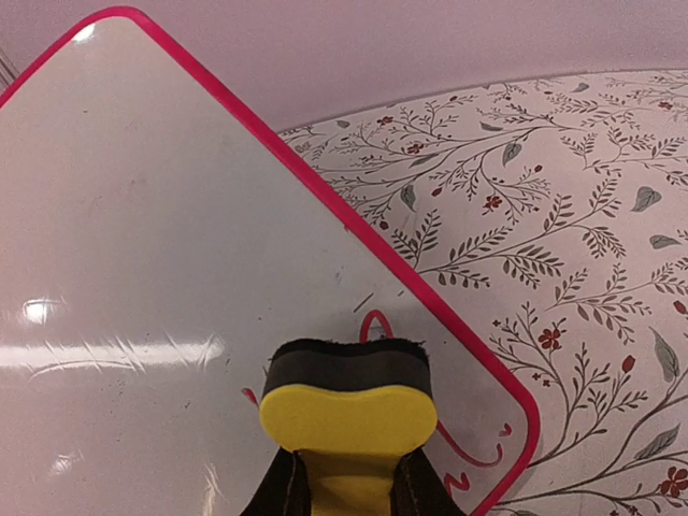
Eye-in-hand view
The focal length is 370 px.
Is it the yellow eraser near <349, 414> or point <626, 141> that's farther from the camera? Point <626, 141>, I'd say.
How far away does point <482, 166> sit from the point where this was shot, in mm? About 278 mm from the camera.
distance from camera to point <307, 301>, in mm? Point <307, 301> sits about 116 mm away.
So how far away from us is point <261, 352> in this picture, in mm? That's 112 mm.
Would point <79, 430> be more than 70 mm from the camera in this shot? yes
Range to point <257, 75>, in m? About 0.440 m from the camera.
